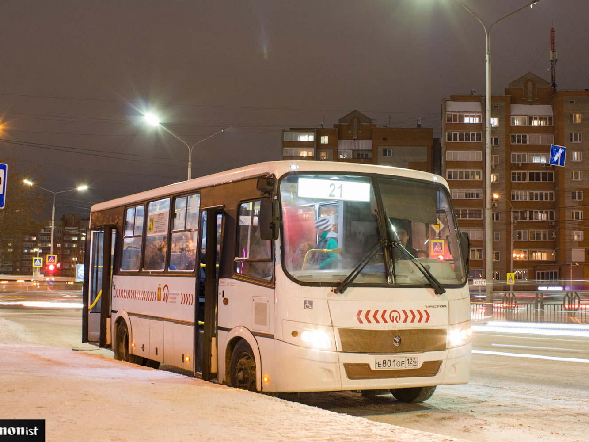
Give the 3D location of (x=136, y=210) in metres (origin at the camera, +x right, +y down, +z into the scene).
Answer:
(-2.94, -0.20, 13.20)

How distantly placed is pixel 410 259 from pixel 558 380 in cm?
444

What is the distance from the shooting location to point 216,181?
404 inches

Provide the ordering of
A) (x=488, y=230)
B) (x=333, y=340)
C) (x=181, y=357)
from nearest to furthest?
1. (x=333, y=340)
2. (x=181, y=357)
3. (x=488, y=230)

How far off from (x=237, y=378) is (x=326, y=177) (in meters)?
2.77

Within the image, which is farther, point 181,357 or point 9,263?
point 9,263

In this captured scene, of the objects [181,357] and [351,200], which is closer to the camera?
[351,200]

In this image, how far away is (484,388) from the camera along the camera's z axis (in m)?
10.3

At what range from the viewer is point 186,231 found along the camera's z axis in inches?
432

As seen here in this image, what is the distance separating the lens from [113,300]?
14144 mm

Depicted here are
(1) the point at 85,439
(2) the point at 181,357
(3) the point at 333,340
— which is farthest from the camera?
(2) the point at 181,357

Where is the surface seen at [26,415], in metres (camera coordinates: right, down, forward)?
(-2.25, 1.63, 5.96)

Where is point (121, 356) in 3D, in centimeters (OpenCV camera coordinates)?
(-327, 257, 1342)

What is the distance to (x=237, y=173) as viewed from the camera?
31.7 feet

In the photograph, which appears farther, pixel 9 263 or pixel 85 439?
pixel 9 263

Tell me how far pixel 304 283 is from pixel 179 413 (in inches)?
88.6

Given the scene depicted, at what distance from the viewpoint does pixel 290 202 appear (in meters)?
8.50

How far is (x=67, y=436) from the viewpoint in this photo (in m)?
5.30

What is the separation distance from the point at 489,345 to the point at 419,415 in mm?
10601

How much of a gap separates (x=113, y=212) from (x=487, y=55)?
19587 mm

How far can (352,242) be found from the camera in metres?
8.36

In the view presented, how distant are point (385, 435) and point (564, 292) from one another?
25007 mm

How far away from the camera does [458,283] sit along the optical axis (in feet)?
29.2
